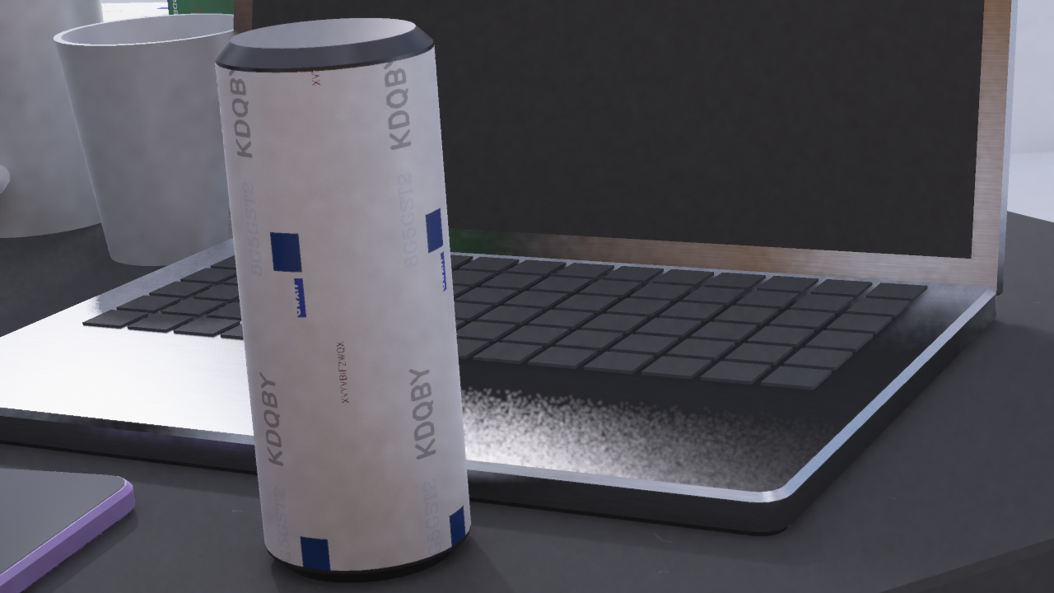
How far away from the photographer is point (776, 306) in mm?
710

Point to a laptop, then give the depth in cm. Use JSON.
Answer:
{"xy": [629, 254], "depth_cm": 77.9}

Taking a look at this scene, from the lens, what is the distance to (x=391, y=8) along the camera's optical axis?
0.82 m

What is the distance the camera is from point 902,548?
1.778 feet

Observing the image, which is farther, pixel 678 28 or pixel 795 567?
pixel 678 28

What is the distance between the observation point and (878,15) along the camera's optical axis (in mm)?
732

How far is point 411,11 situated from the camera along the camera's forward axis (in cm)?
81.4

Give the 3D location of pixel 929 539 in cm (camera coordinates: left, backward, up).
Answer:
(-10.0, -54.6, -6.1)

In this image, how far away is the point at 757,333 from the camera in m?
0.68

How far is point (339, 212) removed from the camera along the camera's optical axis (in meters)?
0.51

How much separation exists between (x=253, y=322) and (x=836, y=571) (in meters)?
0.15

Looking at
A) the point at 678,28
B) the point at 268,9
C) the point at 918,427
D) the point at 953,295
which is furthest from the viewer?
the point at 268,9

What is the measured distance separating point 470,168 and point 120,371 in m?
0.17

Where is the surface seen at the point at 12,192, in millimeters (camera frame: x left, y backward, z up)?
(219, -929, 44)

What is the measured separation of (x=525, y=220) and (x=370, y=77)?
291 mm

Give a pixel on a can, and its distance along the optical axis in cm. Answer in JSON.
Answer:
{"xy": [346, 295], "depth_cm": 51.9}

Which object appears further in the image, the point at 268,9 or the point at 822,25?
the point at 268,9

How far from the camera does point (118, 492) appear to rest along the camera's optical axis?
59.4 cm
